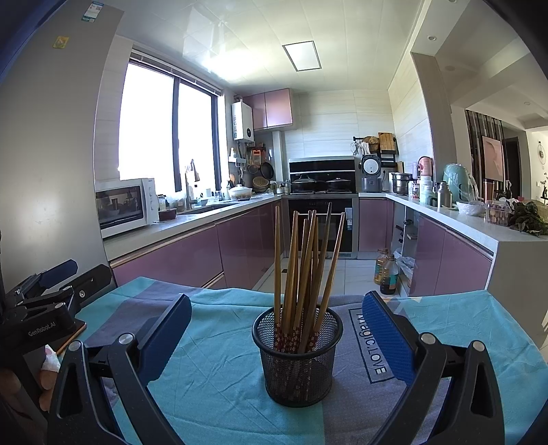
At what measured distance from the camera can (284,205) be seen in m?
2.504

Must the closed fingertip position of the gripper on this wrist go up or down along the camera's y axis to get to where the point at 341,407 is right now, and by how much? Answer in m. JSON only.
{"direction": "down", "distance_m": 0.151}

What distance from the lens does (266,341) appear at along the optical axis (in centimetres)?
18.7

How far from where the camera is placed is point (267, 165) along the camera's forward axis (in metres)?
2.906

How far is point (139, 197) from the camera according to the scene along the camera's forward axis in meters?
0.843

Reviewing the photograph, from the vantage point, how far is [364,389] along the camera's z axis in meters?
0.181

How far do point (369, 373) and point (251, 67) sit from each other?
2.538 metres

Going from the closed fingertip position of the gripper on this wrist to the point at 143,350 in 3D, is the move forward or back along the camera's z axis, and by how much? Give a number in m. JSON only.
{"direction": "back", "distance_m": 0.073}

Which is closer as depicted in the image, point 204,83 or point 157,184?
point 157,184

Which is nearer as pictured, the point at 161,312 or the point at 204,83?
the point at 161,312

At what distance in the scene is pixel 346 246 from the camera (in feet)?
7.869

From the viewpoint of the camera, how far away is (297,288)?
186 mm

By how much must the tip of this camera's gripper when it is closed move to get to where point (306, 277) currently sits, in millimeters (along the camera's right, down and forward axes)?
(26, 0, 54)

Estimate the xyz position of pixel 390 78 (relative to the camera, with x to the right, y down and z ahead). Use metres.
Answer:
(1.413, -1.950, 1.743)

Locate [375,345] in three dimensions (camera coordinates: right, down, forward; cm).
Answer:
(14.5, 15.9, 25.0)

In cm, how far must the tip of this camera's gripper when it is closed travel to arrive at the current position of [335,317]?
8.7

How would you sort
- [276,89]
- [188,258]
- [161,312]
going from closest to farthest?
[161,312] < [188,258] < [276,89]

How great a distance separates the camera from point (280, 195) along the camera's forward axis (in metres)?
2.430

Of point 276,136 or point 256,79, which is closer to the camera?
point 256,79

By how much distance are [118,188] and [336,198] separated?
2.103 m

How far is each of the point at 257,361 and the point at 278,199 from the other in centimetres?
221.7

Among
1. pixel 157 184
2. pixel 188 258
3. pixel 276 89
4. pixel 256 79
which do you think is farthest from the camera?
pixel 276 89

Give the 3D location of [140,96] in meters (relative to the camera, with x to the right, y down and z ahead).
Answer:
(-1.103, -1.139, 1.148)

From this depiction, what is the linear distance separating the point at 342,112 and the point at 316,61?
0.978 meters

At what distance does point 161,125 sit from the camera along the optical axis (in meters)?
1.456

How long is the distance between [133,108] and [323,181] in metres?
2.173

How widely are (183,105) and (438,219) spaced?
232.9 centimetres
